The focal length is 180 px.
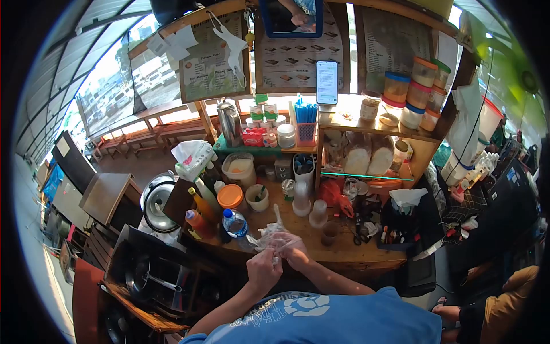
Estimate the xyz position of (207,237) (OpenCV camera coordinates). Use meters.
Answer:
(-0.411, 0.320, 0.851)

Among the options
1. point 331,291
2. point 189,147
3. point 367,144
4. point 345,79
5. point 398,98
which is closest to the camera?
point 331,291

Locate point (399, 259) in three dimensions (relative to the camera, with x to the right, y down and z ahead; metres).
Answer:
(0.559, 0.395, 0.651)

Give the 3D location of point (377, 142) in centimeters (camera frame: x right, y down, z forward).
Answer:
(37.1, -14.1, 62.3)

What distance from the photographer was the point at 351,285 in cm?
38.3

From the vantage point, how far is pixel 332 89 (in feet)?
1.80

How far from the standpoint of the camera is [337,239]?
2.570 feet

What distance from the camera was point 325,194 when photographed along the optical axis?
0.86 meters

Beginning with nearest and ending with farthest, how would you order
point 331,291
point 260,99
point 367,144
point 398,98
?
1. point 331,291
2. point 398,98
3. point 367,144
4. point 260,99

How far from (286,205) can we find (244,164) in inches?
13.30

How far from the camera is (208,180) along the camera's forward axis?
32.91 inches

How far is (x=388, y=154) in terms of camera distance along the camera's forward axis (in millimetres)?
597

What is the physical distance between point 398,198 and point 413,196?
7.9cm

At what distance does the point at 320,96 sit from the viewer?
22.41 inches

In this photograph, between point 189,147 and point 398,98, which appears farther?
point 189,147

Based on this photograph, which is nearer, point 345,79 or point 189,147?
point 345,79

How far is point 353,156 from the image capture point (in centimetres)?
63.3

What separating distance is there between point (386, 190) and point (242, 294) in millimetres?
743

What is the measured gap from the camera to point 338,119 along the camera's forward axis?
565mm

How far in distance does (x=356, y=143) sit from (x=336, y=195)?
28.2cm

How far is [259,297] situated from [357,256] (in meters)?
0.53

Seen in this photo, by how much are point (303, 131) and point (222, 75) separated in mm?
466

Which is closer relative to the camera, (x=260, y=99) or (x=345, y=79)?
(x=345, y=79)
